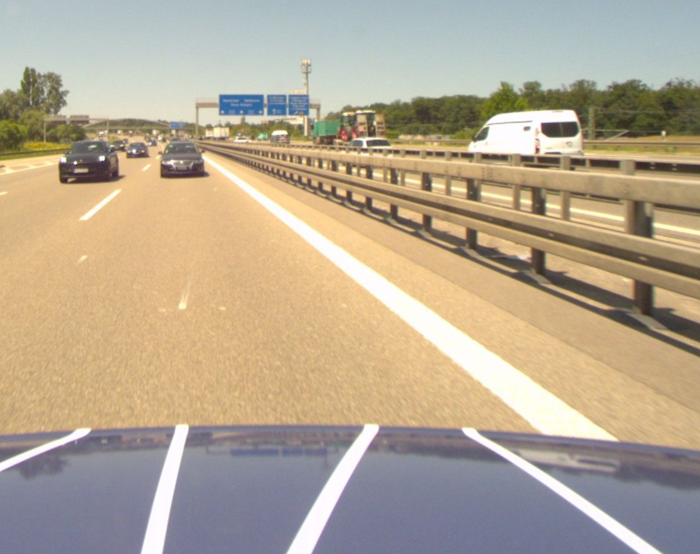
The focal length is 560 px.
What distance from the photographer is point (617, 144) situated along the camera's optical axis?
20.4 m

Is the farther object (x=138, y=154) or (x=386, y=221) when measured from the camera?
(x=138, y=154)

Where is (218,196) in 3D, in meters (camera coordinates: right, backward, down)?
(-3.66, -15.21, -2.08)

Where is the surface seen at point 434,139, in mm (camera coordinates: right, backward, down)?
(8374, -63412, -14708)

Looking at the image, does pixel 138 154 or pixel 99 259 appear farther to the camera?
pixel 138 154

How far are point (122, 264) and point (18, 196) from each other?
430 inches

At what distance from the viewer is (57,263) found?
7049 mm

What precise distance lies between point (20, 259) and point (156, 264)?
6.85 feet

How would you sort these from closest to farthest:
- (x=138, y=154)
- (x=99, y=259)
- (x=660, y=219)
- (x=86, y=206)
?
(x=660, y=219) < (x=99, y=259) < (x=86, y=206) < (x=138, y=154)

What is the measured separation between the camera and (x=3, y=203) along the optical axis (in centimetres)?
1357

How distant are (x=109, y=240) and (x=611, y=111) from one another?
17.3m

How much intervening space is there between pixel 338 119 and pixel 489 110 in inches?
601

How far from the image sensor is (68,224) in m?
10.2

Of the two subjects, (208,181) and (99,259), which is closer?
(99,259)

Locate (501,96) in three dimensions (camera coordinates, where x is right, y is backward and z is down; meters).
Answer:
(14.47, -60.89, -18.29)

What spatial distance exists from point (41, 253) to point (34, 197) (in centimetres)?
893

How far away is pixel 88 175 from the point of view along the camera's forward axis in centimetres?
1881

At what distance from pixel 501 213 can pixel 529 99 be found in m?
53.8

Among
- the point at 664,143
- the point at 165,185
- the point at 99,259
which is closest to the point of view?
the point at 99,259

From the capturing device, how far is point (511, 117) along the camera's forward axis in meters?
61.1

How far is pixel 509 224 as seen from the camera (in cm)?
1156

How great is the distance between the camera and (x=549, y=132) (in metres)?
21.9

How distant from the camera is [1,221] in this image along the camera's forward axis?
10535mm
